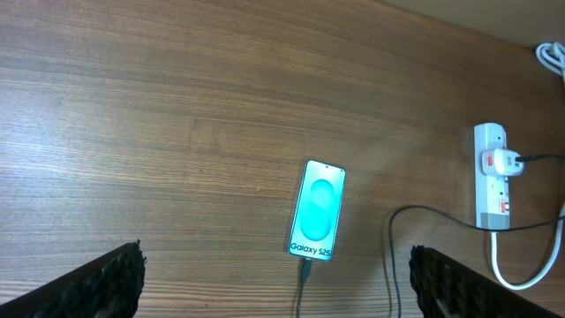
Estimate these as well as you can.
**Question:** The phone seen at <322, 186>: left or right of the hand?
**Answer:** Easy: right.

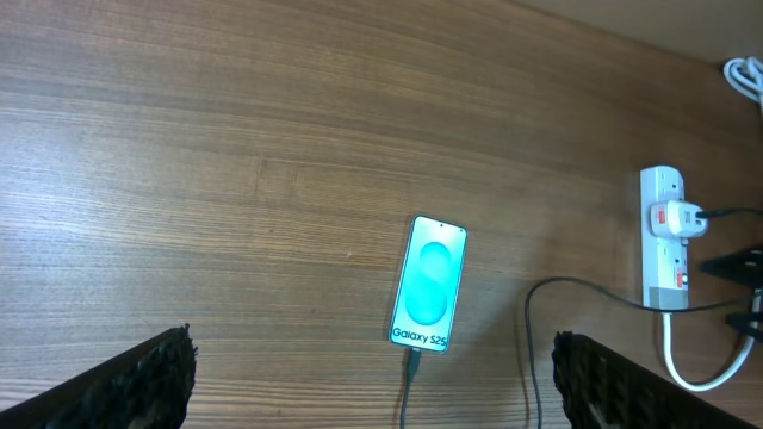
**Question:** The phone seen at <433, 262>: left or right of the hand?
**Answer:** Easy: right.

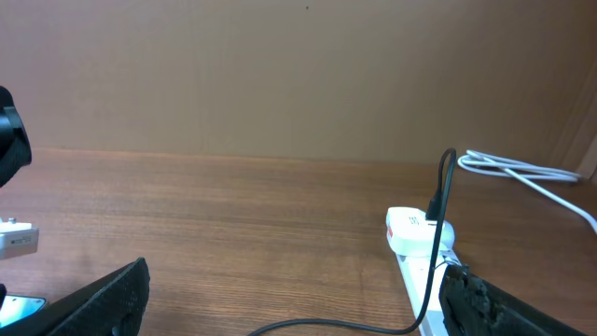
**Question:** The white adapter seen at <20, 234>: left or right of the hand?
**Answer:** Easy: left.

